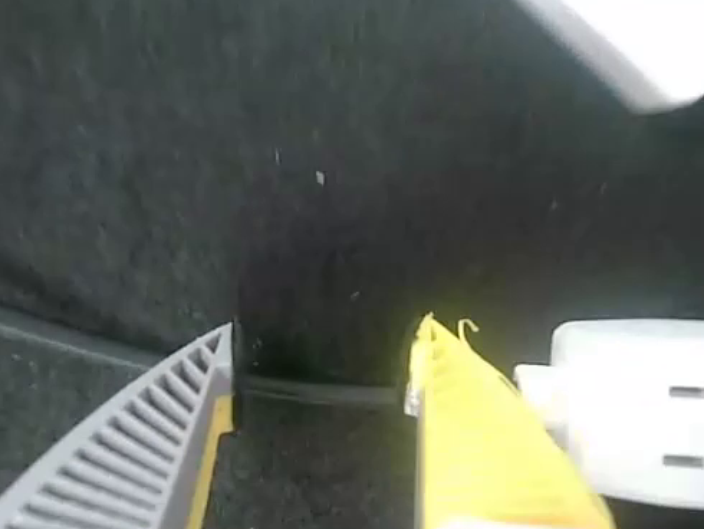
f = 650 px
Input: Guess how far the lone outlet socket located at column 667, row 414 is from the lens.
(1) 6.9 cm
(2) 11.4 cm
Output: 2
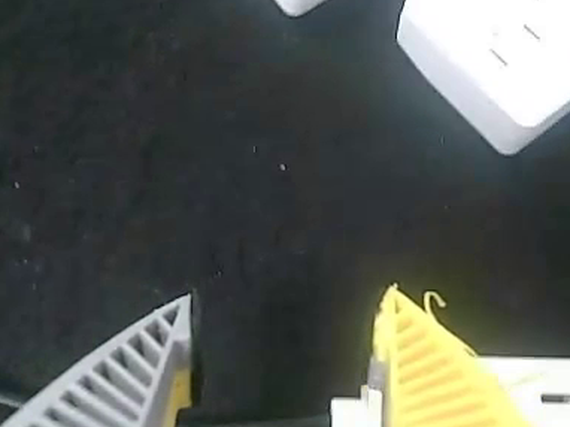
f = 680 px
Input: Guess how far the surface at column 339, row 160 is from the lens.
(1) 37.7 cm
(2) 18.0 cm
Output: 2
